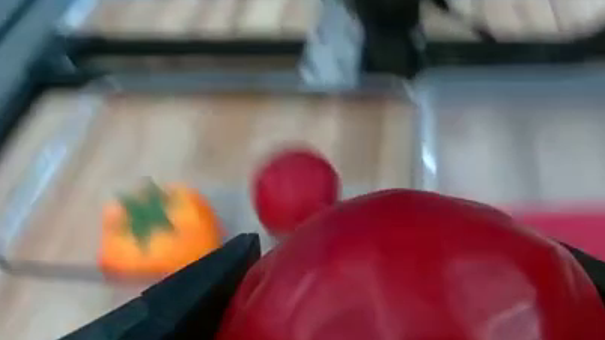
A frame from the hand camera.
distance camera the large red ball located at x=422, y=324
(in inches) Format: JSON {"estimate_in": 2.4}
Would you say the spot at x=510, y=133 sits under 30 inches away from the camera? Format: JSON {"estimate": true}
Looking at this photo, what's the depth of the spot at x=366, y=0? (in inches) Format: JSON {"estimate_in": 15.2}
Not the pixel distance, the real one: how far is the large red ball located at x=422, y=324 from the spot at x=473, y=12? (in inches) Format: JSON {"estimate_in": 20.9}
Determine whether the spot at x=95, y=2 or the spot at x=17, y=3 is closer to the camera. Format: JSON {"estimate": "spot at x=95, y=2"}
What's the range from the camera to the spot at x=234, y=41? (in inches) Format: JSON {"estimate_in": 20.2}
